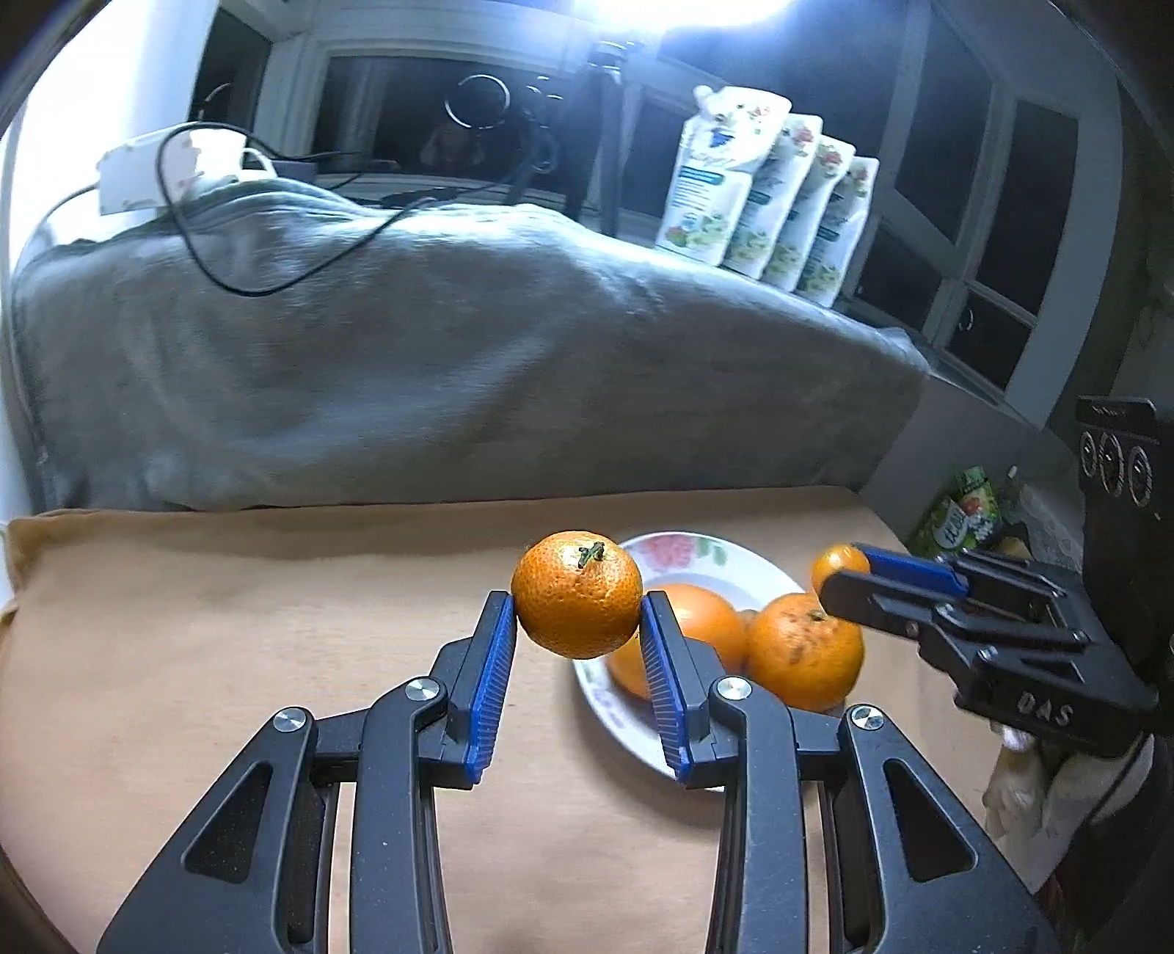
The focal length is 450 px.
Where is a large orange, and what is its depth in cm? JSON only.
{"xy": [577, 588], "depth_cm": 11.0}
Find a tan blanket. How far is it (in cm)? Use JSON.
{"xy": [569, 849], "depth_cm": 15.7}
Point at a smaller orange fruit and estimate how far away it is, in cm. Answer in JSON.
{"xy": [837, 558], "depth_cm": 15.5}
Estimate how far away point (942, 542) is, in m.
0.621
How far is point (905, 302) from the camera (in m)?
1.298
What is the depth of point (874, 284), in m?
1.196
